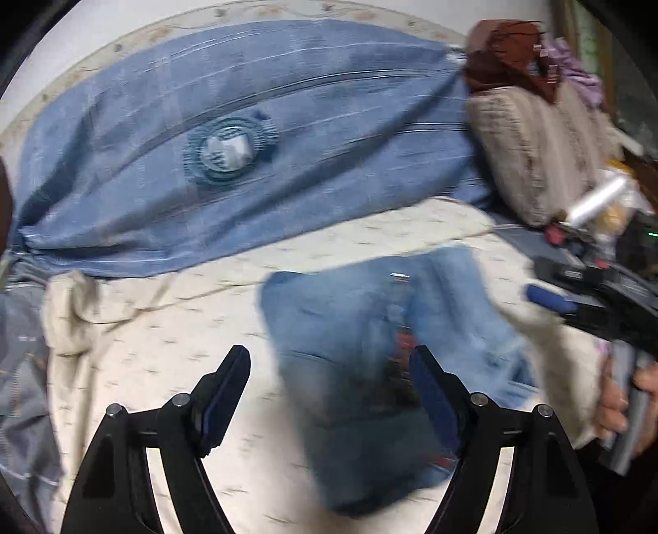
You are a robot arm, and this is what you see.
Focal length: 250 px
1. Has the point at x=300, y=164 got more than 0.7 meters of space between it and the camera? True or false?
False
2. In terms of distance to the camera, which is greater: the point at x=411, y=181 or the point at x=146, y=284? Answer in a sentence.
I'd go with the point at x=411, y=181.
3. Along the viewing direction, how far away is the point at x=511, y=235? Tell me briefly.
Somewhere near 0.403 meters.
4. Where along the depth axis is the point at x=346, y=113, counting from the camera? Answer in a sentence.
It's about 0.377 meters away.
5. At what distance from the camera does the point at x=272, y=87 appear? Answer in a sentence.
I'd estimate 0.326 meters.
